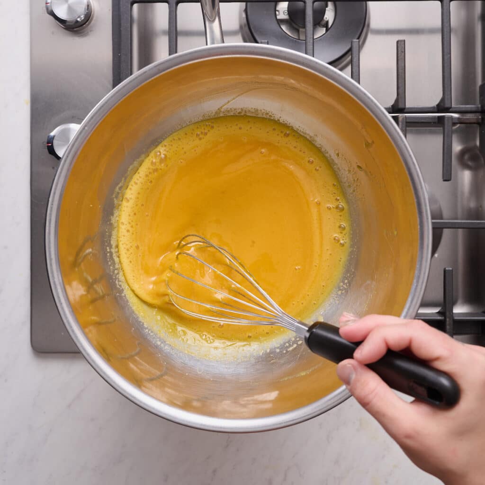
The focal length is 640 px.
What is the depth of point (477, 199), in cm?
54.7
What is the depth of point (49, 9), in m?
0.531
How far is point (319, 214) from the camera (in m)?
0.552
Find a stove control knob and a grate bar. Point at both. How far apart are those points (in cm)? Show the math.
Stove control knob: at (61, 139), depth ≈ 53.6 cm
Grate bar: at (400, 77), depth ≈ 50.7 cm
Difference in the image plane ≈ 27.8 cm
Depth difference = 53.6 - 50.7 = 2.9 cm
Straight-line distance = sqrt(difference in the image plane^2 + depth difference^2) = sqrt(27.8^2 + 2.9^2) = 28.0 cm
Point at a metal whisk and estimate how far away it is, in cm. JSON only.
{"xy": [251, 304], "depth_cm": 54.1}
